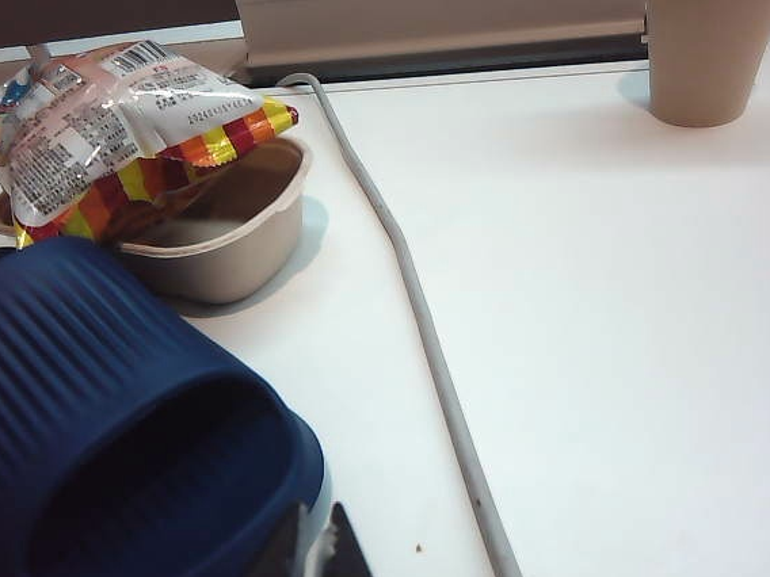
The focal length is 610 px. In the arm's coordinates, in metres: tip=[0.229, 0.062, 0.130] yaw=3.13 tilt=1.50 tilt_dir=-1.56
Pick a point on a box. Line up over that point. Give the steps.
Box: pixel (233, 233)
Spot straight below the gripper: below the image
Error right in the image ≈ -0.071 m
Error up in the image ≈ 0.183 m
Image right, in the arm's axes = (cos(yaw), sin(yaw)) = (cos(3.13), sin(3.13)) = (-1.000, 0.012)
Image up, in the arm's axes = (-sin(yaw), cos(yaw)) = (-0.012, -1.000)
Move = error right × image right + error up × image up = -0.071 × (-1.000, 0.012) + 0.183 × (-0.012, -1.000) = (0.069, -0.184) m
Target = tip + move = (0.229, 0.062) + (0.069, -0.184) = (0.298, -0.122) m
Length of the move = √(0.069² + (-0.184)²) = 0.197 m
Lined up to begin with (within 0.02 m)? 0.197 ≥ 0.02, so no
